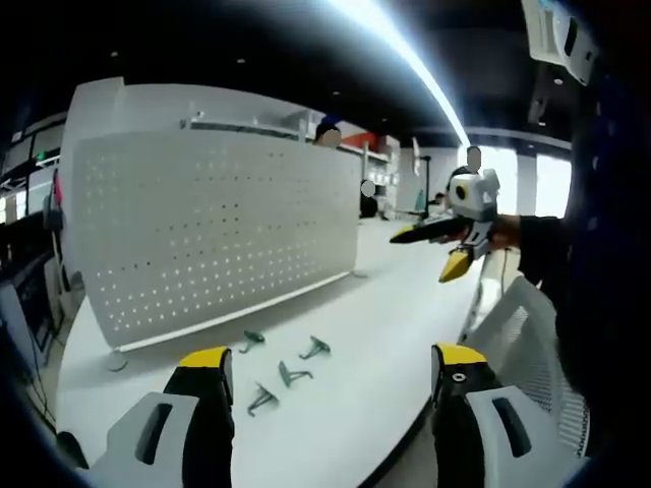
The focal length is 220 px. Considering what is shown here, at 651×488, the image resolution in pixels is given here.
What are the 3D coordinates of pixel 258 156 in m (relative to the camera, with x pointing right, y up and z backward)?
(-0.138, 0.183, -0.384)

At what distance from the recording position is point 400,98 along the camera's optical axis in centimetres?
295.8

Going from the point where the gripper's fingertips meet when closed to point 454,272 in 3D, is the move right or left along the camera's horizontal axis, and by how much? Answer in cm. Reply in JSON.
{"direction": "right", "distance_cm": 15.2}

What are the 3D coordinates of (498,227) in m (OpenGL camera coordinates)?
(0.260, 0.033, -0.254)

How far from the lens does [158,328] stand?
28.6 cm

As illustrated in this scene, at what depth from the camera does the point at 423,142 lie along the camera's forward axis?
454.7cm

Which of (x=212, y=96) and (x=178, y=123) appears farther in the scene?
(x=212, y=96)

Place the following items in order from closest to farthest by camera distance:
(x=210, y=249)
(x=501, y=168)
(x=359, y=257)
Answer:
(x=210, y=249), (x=359, y=257), (x=501, y=168)

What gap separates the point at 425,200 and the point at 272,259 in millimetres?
2186

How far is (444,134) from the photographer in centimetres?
422.7

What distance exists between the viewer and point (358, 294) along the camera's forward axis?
55.4cm

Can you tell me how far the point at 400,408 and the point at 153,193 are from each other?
1.571ft

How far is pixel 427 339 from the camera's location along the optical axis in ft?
1.179

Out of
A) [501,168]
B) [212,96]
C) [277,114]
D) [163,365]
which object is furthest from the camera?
[501,168]

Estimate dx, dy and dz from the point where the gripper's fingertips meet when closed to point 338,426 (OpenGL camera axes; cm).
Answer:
(1.4, -16.1, -6.8)

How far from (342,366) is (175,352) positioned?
0.290m

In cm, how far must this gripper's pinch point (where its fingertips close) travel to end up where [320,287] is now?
46.9

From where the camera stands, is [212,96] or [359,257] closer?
[359,257]

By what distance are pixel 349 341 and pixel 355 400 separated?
5.31 inches

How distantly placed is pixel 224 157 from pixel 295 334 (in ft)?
1.155

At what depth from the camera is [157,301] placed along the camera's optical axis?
0.283 meters

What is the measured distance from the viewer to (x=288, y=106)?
2.879m

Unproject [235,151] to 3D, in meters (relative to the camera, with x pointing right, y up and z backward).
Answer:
(-0.173, 0.179, -0.346)

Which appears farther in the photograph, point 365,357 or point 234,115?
point 234,115

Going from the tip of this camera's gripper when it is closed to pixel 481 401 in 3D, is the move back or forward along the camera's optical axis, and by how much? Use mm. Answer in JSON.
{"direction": "back", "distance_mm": 74}

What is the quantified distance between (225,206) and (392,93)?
374.7 centimetres

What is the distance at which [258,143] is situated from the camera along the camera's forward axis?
377 millimetres
